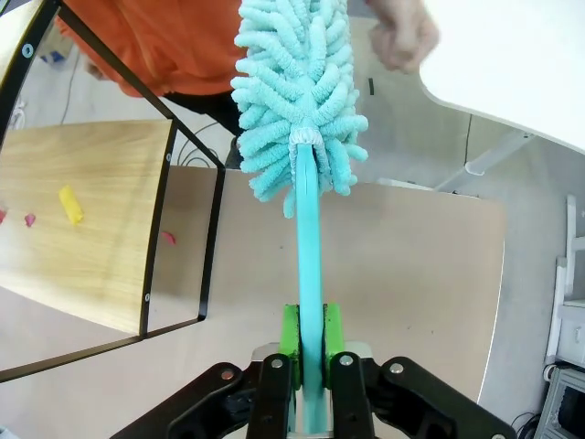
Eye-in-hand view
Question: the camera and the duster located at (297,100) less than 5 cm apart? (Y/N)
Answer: N

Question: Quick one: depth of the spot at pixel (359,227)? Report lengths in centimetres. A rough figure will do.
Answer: Around 41 cm

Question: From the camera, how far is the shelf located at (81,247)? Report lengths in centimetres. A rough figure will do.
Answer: Around 27 cm

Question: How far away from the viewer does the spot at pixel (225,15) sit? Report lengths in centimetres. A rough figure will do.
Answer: Around 43 cm

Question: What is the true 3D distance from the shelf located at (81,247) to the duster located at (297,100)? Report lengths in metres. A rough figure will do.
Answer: Around 0.26 m

